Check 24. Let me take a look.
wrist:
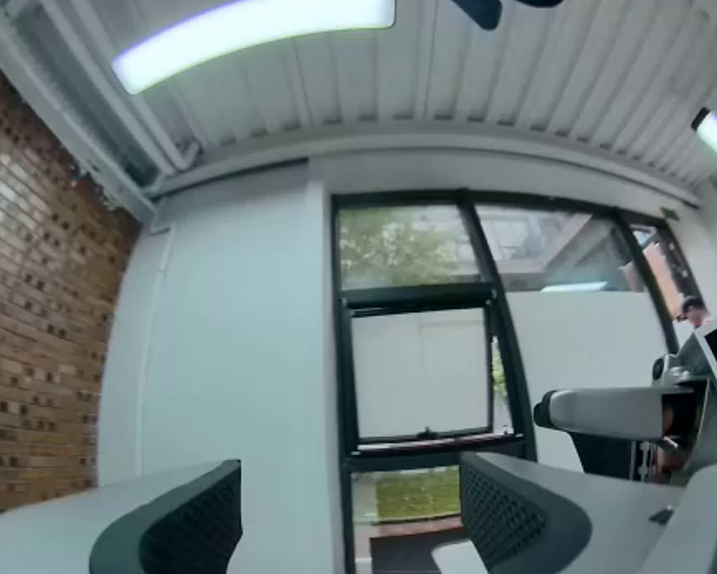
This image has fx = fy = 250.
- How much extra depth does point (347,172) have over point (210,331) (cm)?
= 59.8
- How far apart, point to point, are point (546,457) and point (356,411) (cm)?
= 103.6
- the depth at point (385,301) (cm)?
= 131.5
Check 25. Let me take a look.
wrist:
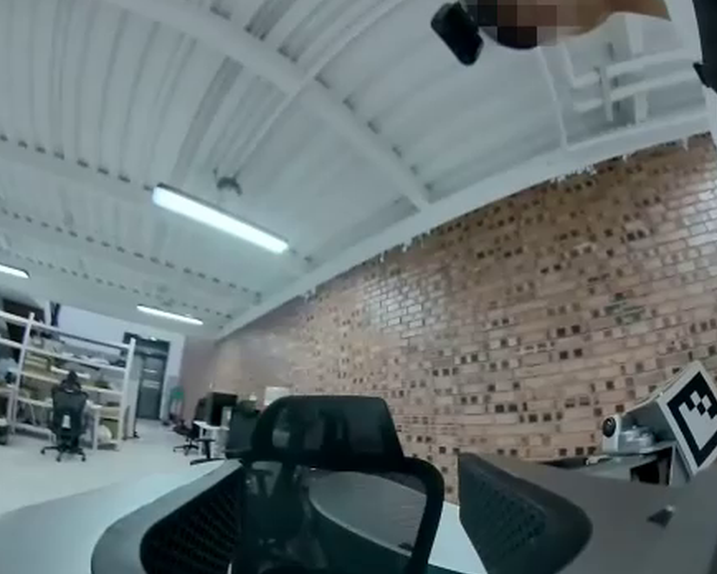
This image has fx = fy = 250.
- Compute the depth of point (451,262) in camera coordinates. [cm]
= 174.0
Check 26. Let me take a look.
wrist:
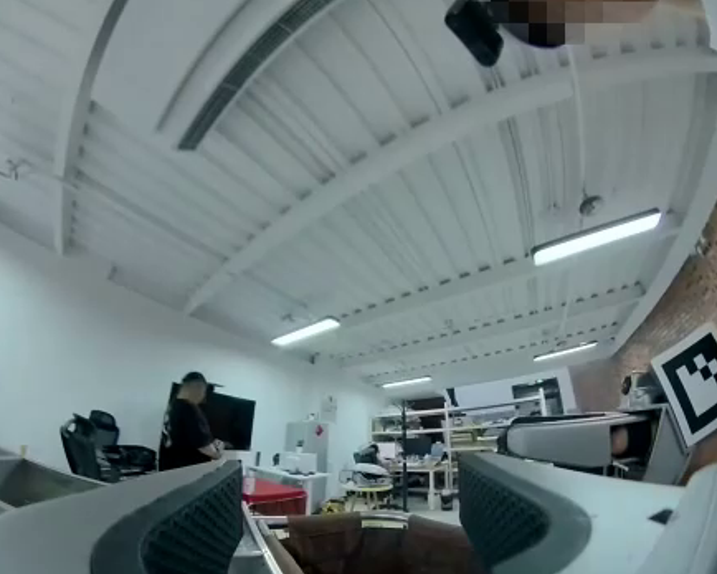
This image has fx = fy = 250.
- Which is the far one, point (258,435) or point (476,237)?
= point (258,435)
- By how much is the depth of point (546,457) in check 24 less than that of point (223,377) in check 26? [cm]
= 235.4
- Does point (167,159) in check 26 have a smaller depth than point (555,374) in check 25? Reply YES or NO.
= NO
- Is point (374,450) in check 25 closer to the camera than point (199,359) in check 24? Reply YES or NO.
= YES
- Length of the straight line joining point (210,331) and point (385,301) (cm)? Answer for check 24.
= 88.1
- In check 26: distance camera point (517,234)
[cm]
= 221.6
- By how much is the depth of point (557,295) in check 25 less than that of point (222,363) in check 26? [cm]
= 214.9
